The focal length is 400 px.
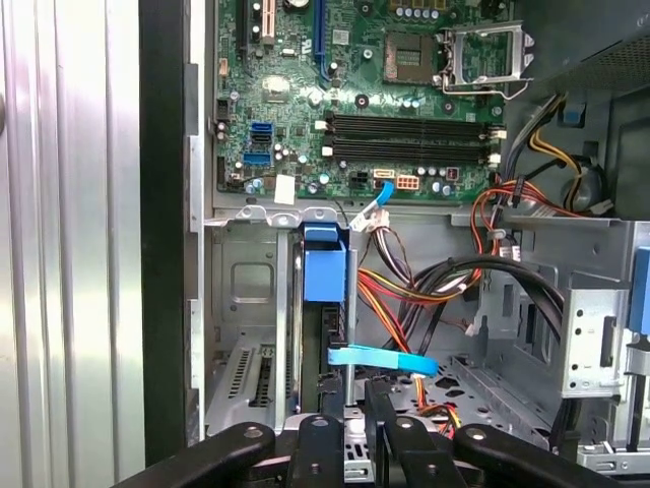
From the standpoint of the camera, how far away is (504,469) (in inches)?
3.89

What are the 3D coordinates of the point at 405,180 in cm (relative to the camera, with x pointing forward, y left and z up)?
(34.6, -6.9, 5.9)

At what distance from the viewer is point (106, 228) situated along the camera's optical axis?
35.4 cm

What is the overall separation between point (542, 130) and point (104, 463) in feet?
1.69

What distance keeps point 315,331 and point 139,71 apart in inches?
5.95

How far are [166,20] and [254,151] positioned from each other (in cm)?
16.6

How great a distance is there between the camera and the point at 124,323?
362mm

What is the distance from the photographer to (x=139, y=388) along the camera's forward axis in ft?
1.21

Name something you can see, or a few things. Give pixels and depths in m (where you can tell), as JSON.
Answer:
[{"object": "blue cable", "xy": [381, 359]}, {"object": "disk", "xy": [326, 270], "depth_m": 0.211}]

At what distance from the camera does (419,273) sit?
13.03 inches

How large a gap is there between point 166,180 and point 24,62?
26.8 centimetres

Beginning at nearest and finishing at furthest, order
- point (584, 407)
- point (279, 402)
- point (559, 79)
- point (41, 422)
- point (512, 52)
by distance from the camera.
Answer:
1. point (279, 402)
2. point (584, 407)
3. point (559, 79)
4. point (512, 52)
5. point (41, 422)

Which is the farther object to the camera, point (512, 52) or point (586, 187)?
point (586, 187)

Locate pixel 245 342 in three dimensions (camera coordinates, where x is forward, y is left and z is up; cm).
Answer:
(36.3, 7.2, -8.4)

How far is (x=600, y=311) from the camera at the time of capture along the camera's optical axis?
0.721 ft

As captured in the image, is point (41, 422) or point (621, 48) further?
point (41, 422)

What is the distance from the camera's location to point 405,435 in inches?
4.26

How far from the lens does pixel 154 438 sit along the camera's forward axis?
19.3cm
